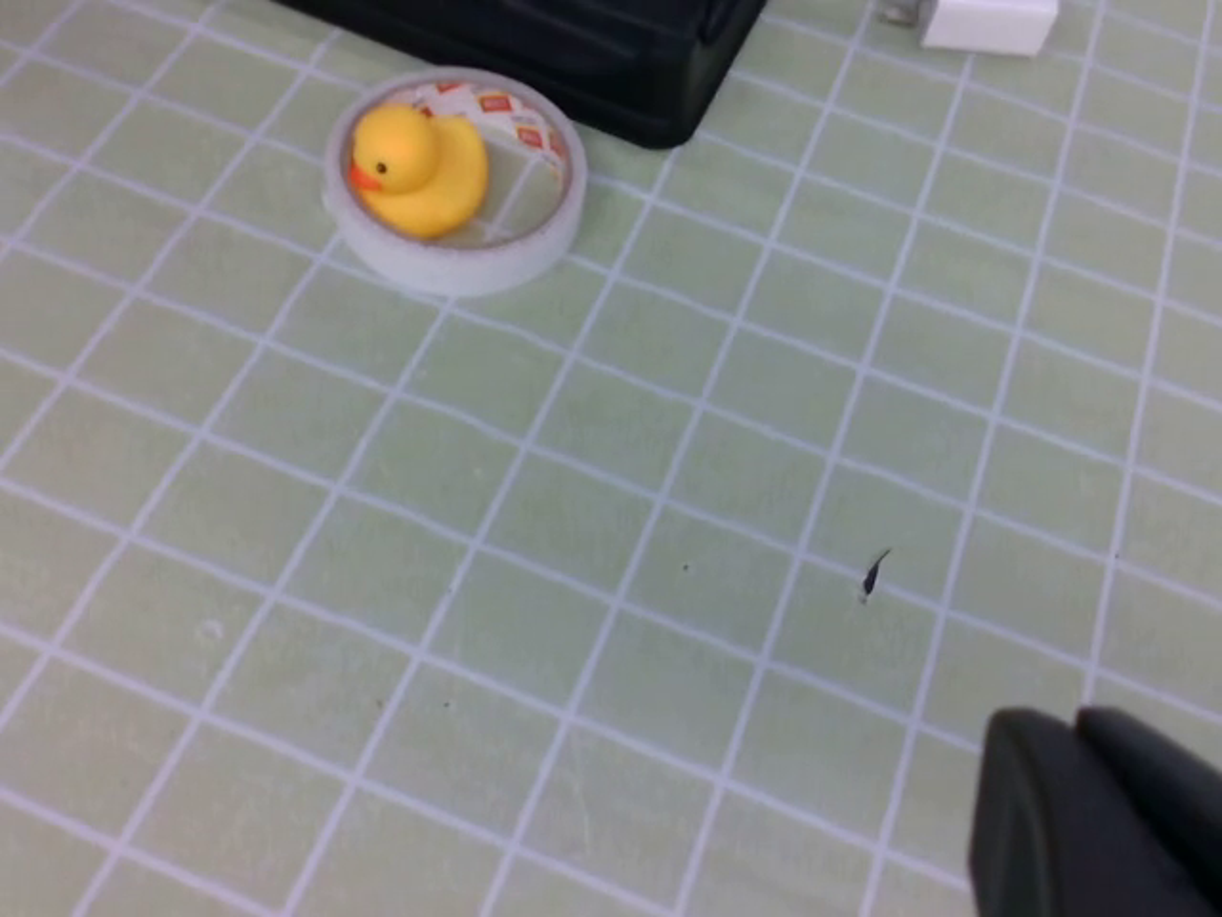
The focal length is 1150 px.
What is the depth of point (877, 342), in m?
0.427
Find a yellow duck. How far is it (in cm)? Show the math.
Pixel: (421, 167)
Edges: (352, 158), (488, 188)
Size in the image = √((488 − 352)² + (188 − 158)²) = 139 px
Actual size ≈ 5.0 cm
Distance from the camera = focal length × actual size / size in the image = 1150 × 5.0 / 139 = 41.4 cm
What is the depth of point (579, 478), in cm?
38.3
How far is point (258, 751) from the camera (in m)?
0.328
